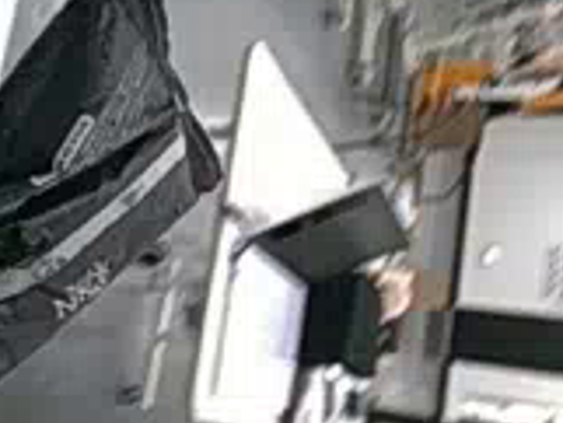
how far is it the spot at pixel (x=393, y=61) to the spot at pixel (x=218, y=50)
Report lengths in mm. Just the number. 2844
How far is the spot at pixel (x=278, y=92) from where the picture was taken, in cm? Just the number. 132.0
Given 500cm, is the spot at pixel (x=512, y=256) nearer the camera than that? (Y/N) N
